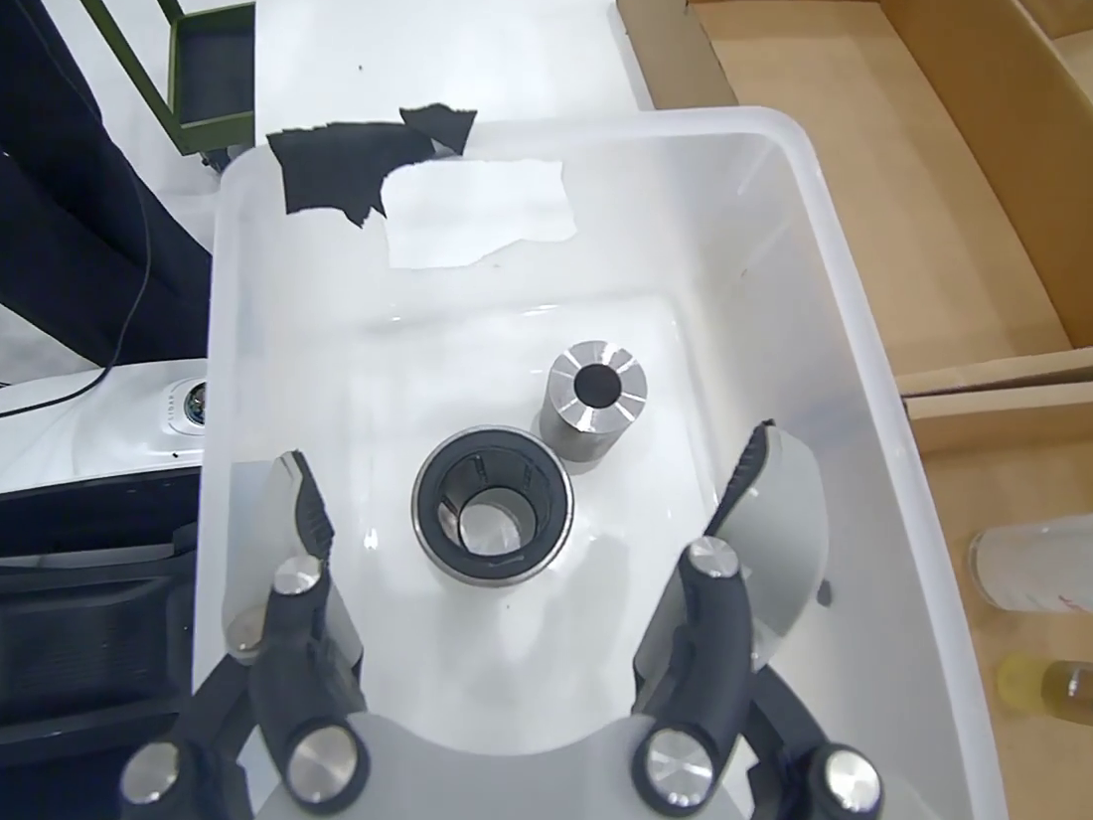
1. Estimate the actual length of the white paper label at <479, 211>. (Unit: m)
Around 0.071 m, longest side.
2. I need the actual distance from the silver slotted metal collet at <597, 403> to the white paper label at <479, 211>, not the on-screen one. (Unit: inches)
Approximately 3.4 in.
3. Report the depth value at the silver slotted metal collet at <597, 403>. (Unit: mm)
Looks like 183 mm.
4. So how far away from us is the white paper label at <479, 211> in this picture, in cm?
18.2 cm from the camera.
